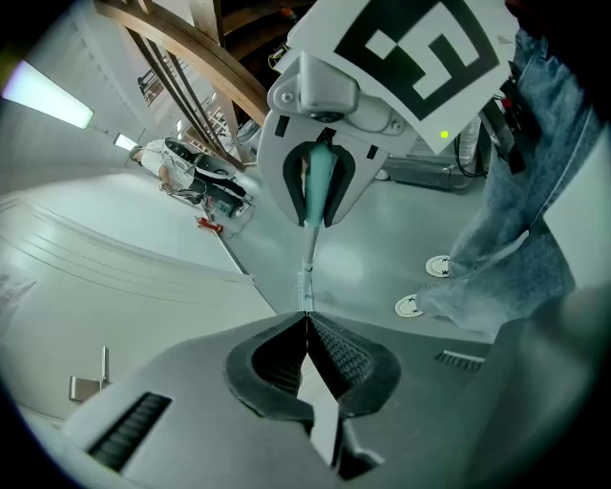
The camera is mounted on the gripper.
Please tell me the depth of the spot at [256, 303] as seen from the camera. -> 1224 millimetres
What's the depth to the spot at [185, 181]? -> 1447 millimetres
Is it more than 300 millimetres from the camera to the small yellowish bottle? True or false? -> Small yellowish bottle not found
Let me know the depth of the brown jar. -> Not in the image
